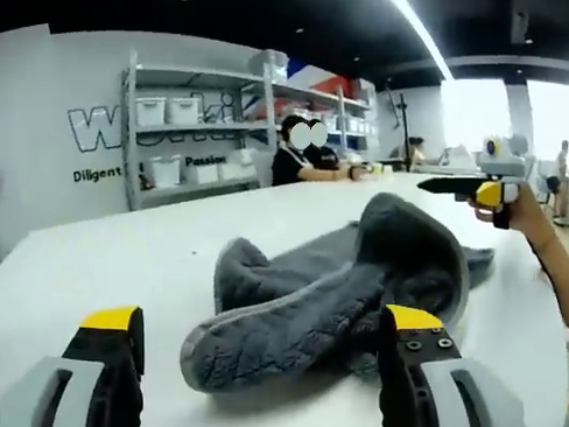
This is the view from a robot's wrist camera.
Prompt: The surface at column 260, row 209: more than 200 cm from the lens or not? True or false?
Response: False

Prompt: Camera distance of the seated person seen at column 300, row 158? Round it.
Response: 168 cm

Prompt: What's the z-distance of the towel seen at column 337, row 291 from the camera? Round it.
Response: 20 cm

